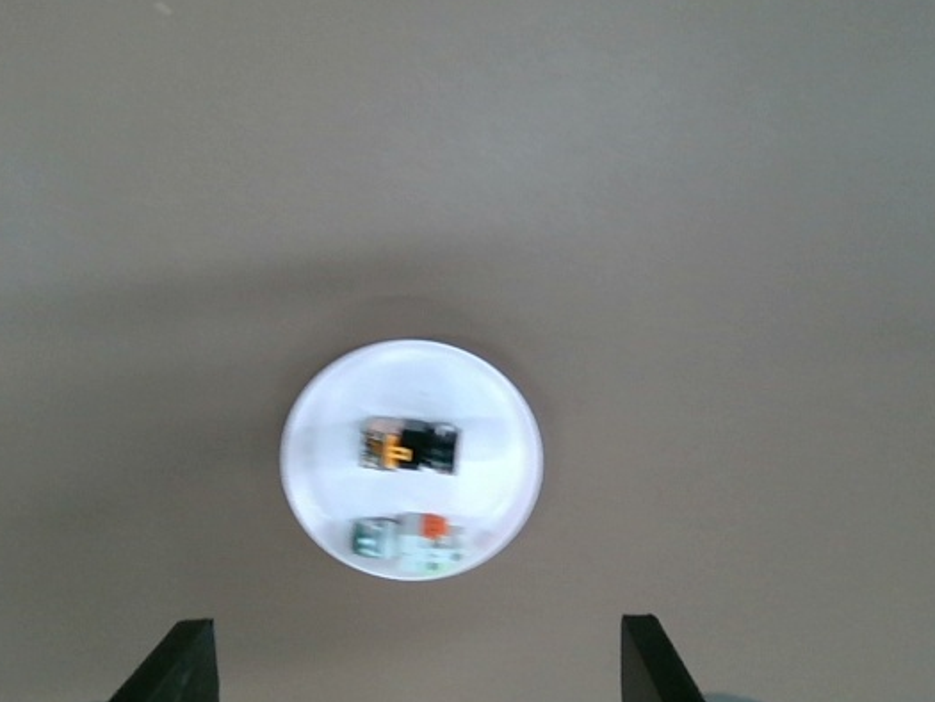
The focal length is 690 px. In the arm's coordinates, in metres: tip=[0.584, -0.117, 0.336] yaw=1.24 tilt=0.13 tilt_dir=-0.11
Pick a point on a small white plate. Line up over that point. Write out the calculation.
Small white plate: pixel (417, 380)
Spot straight below the gripper: (429, 351)
Offset right in the picture ≈ -0.010 m
Offset up in the picture ≈ -0.021 m
Picture right, in the arm's axes = (cos(yaw), sin(yaw)) = (cos(1.24), sin(1.24)) = (0.325, 0.946)
Picture up, in the arm's axes = (-sin(yaw), cos(yaw)) = (-0.946, 0.325)
Move = offset right × picture right + offset up × picture up = -0.010 × (0.325, 0.946) + (-0.021) × (-0.946, 0.325) = (0.017, -0.016) m
Goal = tip + move = (0.584, -0.117) + (0.017, -0.016) = (0.601, -0.133) m
Distance to move = √(0.017² + (-0.016)²) = 0.023 m
Lined up to begin with (within 0.02 m)? 0.023 ≥ 0.02, so no
